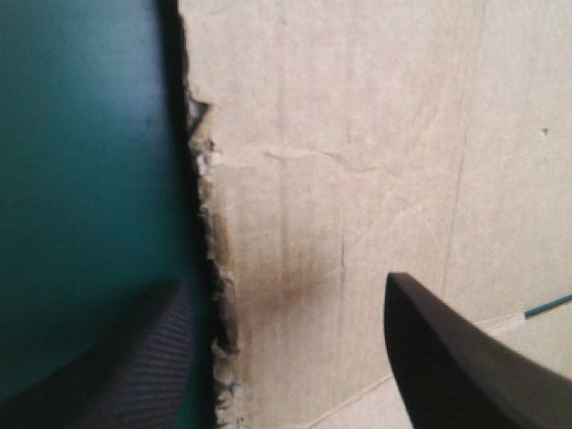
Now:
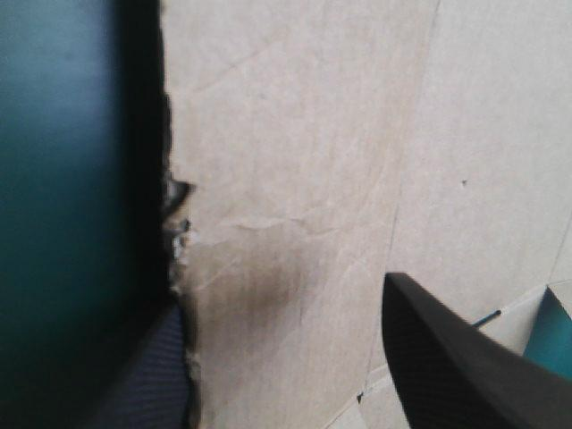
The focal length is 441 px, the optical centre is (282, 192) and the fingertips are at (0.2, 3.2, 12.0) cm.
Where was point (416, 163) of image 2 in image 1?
[483, 105]
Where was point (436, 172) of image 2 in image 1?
[509, 118]
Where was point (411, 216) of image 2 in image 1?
[480, 166]
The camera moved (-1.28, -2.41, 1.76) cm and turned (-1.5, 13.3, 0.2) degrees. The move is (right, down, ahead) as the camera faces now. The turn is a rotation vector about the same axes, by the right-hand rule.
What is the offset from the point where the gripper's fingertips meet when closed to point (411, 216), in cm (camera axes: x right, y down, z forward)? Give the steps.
In image 1: (480, 166)
Lens distortion: small
Without the rotation = (480, 166) rotated by (1.5, -13.3, -0.2) degrees = (367, 156)
Disparity in y = 156 - 216 = -60 px
Pixels from centre = 156 - 192 = -36 px
Depth = (focal length * move down - pixels from centre * move ahead) / disparity = (441 * (-2.41) - (-36) * 1.76) / (-60) = (-1062.81 - (-63.36)) / (-60) = -999.45 / (-60) = 16.7 cm
Right of the camera = (x - centre x) * depth / focal length = (411 - 282) * 16.7 / 441 = 4.9 cm
Down from the camera = (y - centre y) * depth / focal length = (216 - 192) * 16.7 / 441 = 0.9 cm
Offset = (right, down, depth) - fingertips = (4.9, 0.9, 16.7) - (0.2, 3.2, 12.0) = (4.7, -2.3, 4.7) cm
Would closing now pinch that exact spot? no
